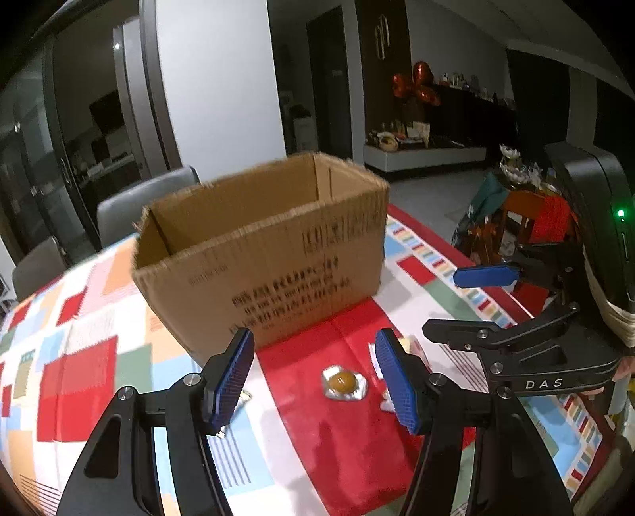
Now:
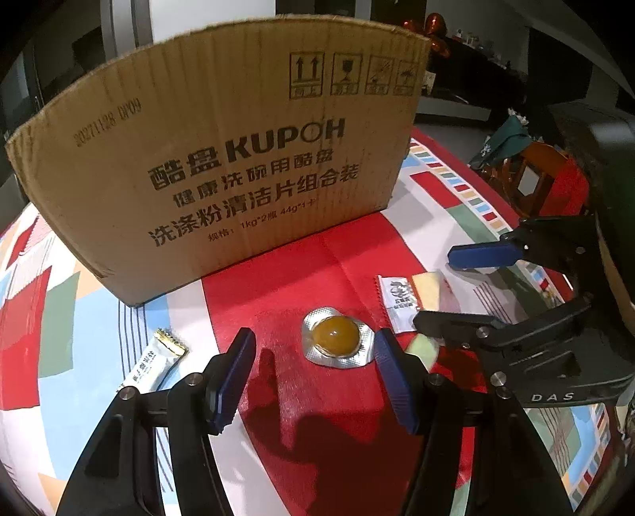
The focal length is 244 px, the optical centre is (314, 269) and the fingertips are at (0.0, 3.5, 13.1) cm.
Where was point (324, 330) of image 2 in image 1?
[335, 378]
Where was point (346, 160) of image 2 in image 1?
[342, 277]
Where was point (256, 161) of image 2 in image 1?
[289, 288]
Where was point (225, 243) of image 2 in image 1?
[272, 331]
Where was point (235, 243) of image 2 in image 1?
[278, 331]
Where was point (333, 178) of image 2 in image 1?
[335, 288]
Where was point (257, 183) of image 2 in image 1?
[291, 298]
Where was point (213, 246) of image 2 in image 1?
[265, 333]
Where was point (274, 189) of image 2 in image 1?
[300, 300]
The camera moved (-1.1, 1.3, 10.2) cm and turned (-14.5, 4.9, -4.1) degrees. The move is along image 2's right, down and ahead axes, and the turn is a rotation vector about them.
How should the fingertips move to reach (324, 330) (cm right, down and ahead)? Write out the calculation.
In image 1: (335, 378)
Lens distortion: too large to triangulate
Depth ~ 13.5 cm
Right of the camera = (x - centre x) * depth / focal length = (324 - 314) * 13.5 / 244 = 0.6 cm
Down from the camera = (y - centre y) * depth / focal length = (330 - 269) * 13.5 / 244 = 3.4 cm
From the fingertips = (right, down, depth) - fingertips = (0.6, 3.4, 13.5) - (0.0, 3.5, 13.1) = (0.6, -0.1, 0.4) cm
Is that point where the fingertips would close? yes
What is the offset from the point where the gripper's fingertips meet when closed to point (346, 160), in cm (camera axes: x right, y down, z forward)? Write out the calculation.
In image 1: (342, 277)
Lens distortion: too large to triangulate
Depth ~ 13.8 cm
Right of the camera ~ 2.0 cm
Down from the camera ~ -6.7 cm
From the fingertips = (right, down, depth) - fingertips = (2.0, -6.7, 13.8) - (0.0, 3.5, 13.1) = (2.0, -10.2, 0.7) cm
Is that point where the fingertips would close? no
